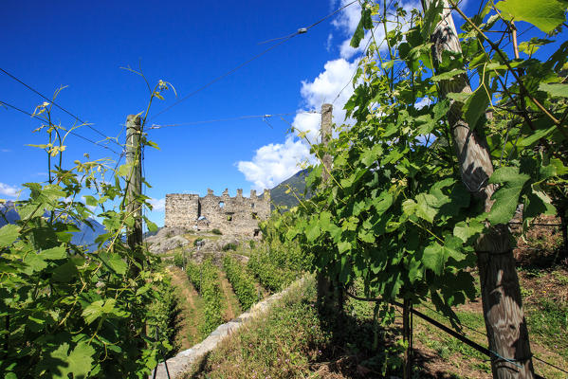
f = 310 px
### What is the distance between the camera and the weathered wooden post seen at column 323, row 282? Answer in centimeters. Leave out the unit.
333

### If I'm looking through this camera, how far away is the spot at column 466, row 231? Answer in centimeters. Leave out the unit.
193

### How far off is the spot at column 493, row 293 from whoever took this picture? Answer in centimeters. Leave out the unit.
195

### Determine the distance from the weathered wooden post seen at column 323, row 282 to the spot at column 81, row 214. Answer in centimeters. Leave out the unit.
234

### For this image, determine the depth of the spot at column 81, row 214. Answer in centimeters. Leave out the unit.
203

